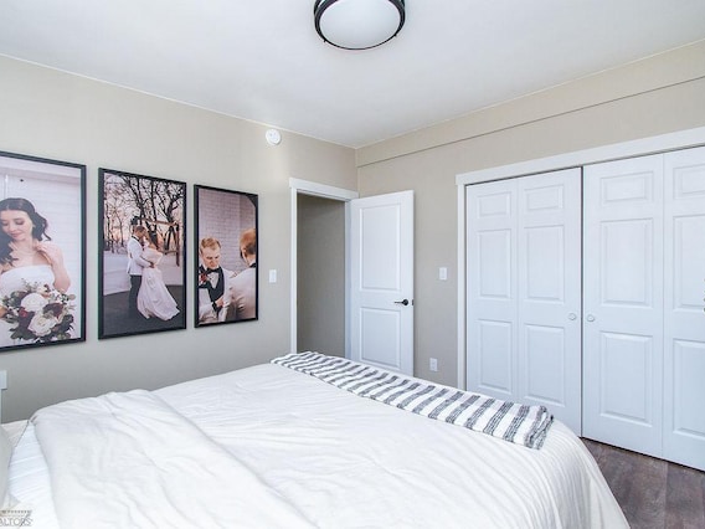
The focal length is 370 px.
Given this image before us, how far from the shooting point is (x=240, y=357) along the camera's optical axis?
318 cm

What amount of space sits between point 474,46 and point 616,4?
687mm

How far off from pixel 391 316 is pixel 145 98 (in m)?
2.74

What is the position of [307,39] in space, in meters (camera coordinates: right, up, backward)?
(-0.26, 1.28, -2.11)

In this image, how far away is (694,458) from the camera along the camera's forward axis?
7.42ft

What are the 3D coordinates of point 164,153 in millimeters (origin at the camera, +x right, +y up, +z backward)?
(-1415, 836, -2813)

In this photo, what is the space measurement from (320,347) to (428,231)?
6.76ft

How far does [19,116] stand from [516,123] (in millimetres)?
3384

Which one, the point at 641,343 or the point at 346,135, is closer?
the point at 641,343

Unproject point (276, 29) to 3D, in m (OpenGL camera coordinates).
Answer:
(-0.41, 1.28, -2.03)

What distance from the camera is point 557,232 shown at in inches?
110

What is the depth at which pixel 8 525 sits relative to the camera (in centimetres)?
88

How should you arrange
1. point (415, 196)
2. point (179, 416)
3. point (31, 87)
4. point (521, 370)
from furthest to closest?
1. point (415, 196)
2. point (521, 370)
3. point (31, 87)
4. point (179, 416)

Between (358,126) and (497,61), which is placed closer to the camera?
(497,61)

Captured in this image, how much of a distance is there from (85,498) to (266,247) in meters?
2.53

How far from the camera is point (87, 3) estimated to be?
6.01ft

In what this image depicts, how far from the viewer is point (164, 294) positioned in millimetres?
2770

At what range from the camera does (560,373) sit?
2792 mm

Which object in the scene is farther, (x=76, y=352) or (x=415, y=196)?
(x=415, y=196)

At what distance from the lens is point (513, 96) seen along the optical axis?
2.86 meters

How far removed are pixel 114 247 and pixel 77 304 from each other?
43 cm

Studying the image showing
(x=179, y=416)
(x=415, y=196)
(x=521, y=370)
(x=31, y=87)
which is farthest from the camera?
(x=415, y=196)

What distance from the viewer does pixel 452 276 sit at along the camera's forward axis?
133 inches
